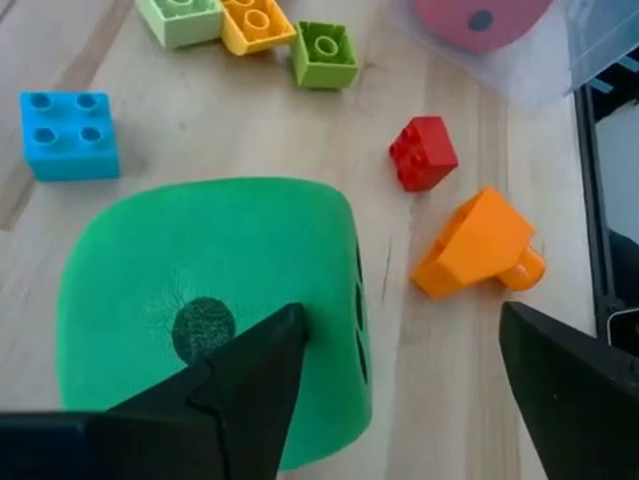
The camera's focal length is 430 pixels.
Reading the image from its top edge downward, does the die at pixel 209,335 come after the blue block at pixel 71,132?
Yes
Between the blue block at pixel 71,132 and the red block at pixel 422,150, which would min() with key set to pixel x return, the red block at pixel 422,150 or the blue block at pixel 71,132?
The blue block
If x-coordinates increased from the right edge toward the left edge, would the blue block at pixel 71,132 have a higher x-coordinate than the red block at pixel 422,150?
Yes
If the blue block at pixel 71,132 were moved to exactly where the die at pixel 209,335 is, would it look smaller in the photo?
No
